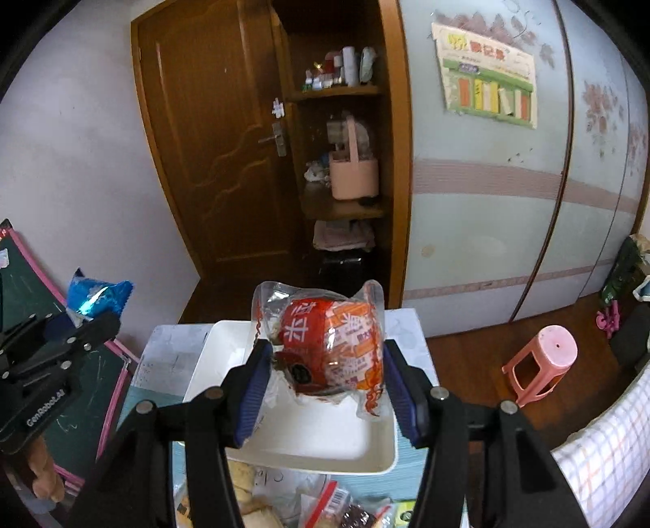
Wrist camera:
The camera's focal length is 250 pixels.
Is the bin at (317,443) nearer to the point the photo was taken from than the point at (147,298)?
yes
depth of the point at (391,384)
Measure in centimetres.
9.3 centimetres
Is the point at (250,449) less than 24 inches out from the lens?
yes
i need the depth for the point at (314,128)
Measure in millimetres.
1093 millimetres
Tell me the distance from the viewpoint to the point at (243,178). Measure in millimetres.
1277 millimetres
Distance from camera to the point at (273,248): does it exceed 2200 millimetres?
no
